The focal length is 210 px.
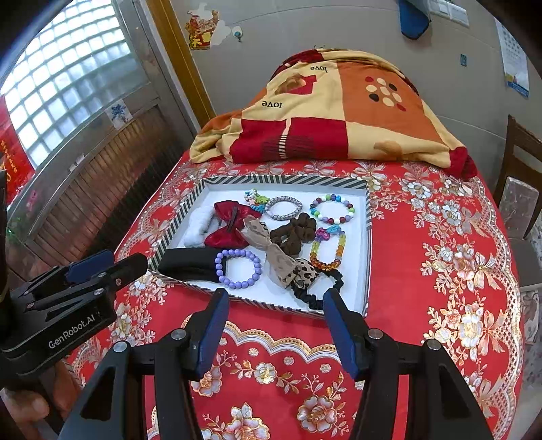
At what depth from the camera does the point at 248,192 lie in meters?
0.370

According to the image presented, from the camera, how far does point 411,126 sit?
1.175 ft

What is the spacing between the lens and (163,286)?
12.69 inches

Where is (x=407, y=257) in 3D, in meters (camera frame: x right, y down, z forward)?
(0.196, 0.025, 0.258)

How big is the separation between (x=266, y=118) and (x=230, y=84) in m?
0.408

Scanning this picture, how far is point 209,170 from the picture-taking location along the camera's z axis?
506 mm

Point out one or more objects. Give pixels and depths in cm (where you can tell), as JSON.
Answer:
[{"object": "folded blanket", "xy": [339, 112], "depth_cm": 40.4}, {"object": "black scrunchie", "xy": [322, 291]}, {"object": "amber bracelet", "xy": [327, 249]}, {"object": "chair", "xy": [522, 176]}]

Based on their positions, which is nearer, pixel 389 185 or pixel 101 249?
pixel 389 185

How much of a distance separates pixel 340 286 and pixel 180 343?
0.708 ft

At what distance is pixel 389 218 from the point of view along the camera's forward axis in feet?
0.997

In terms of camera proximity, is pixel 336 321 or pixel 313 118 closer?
pixel 336 321

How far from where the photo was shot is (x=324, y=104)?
417 mm

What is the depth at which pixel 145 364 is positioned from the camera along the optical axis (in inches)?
2.36

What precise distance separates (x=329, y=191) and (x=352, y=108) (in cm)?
24.8

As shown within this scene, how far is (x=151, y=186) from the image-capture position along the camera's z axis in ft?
2.048

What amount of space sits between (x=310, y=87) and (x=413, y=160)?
0.323 meters

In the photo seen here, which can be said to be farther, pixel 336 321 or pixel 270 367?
pixel 270 367

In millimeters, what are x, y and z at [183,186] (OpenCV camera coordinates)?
(-230, -139, 493)
